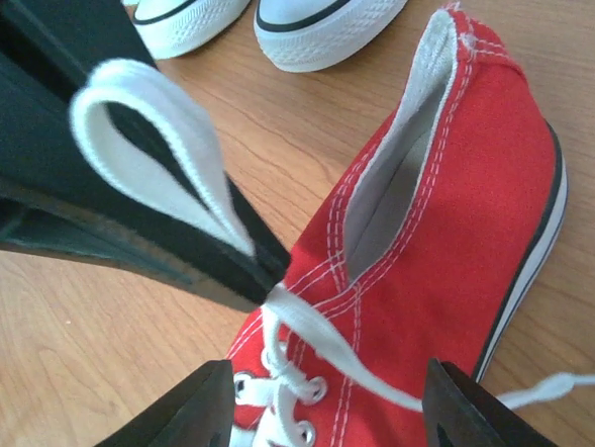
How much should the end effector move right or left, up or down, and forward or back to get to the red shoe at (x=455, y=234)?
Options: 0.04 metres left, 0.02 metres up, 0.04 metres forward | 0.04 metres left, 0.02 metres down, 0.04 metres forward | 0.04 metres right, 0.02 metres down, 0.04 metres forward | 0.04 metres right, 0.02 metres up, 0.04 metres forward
0.04 metres right, 0.02 metres up, 0.04 metres forward
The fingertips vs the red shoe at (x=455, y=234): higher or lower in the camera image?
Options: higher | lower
lower
